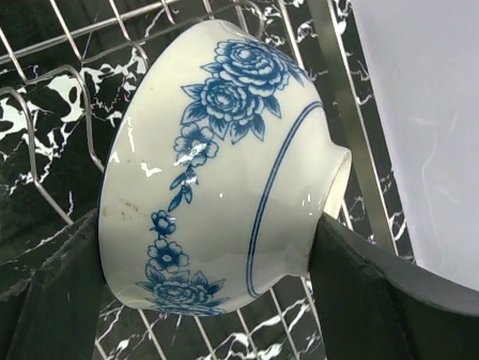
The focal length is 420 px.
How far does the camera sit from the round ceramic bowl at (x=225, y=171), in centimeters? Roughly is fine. Approx. 11 centimeters
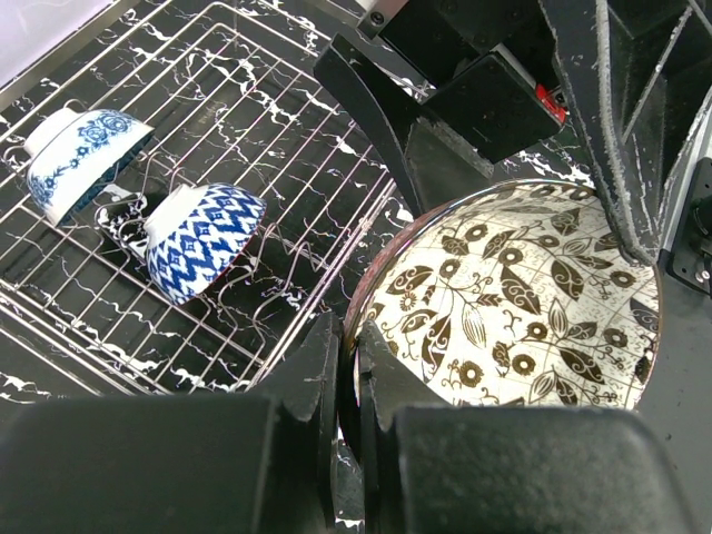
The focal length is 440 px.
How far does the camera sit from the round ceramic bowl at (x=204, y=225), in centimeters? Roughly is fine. Approx. 32 centimeters
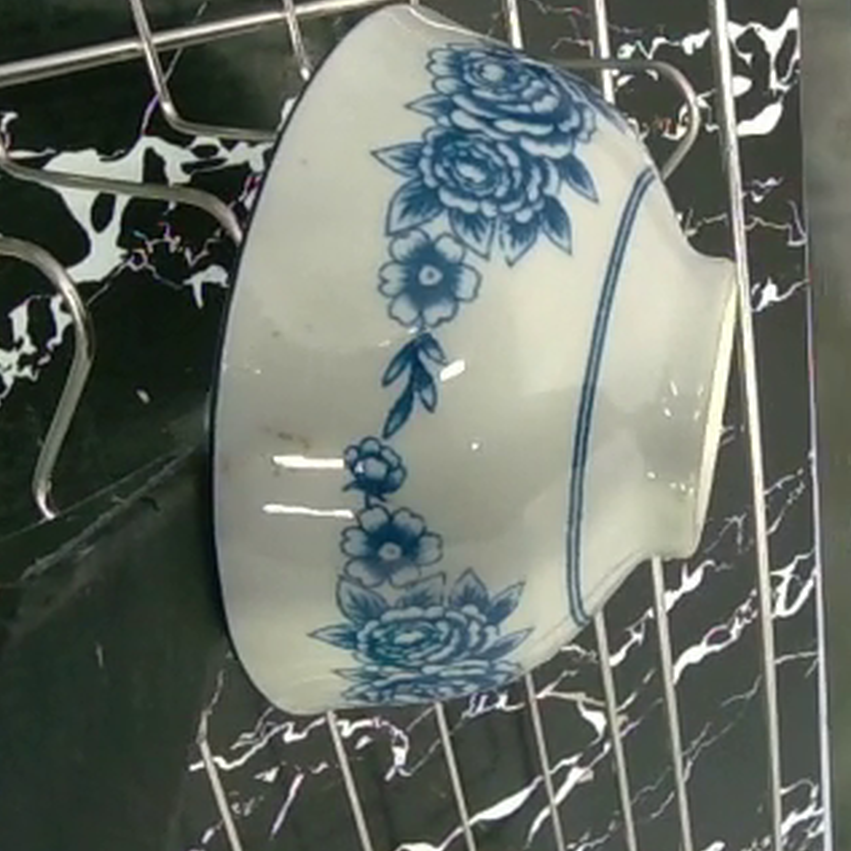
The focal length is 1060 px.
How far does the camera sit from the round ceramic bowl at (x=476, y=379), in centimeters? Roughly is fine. Approx. 12 centimeters
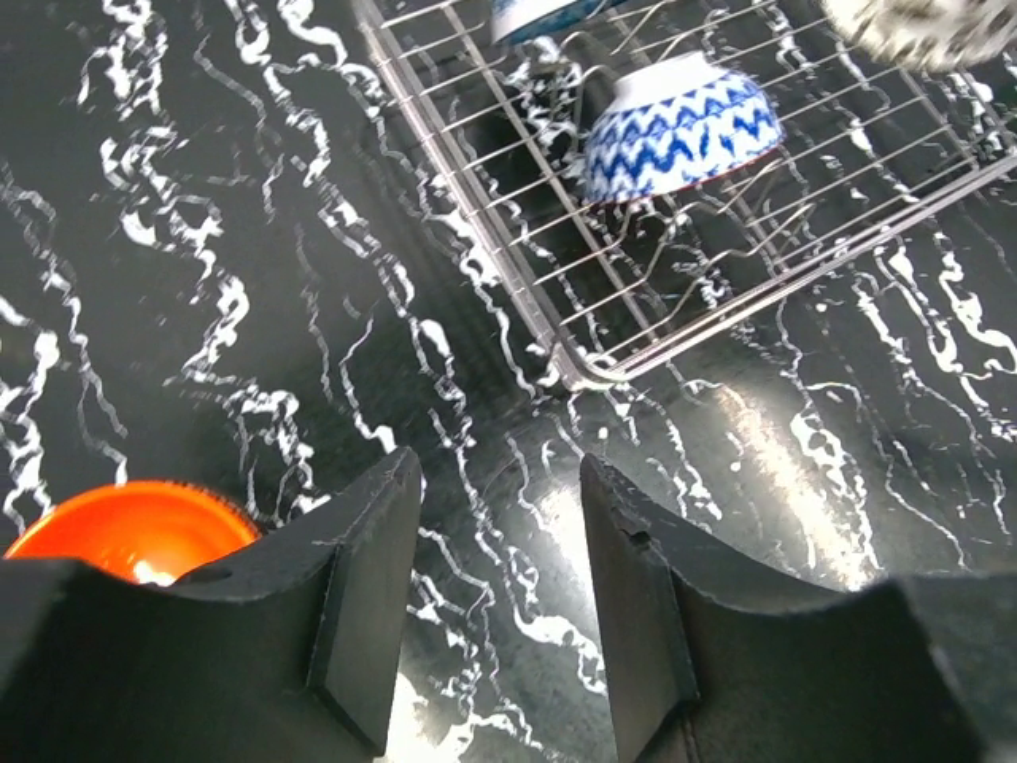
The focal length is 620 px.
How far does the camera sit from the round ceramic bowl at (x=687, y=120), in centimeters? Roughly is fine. Approx. 31 centimeters
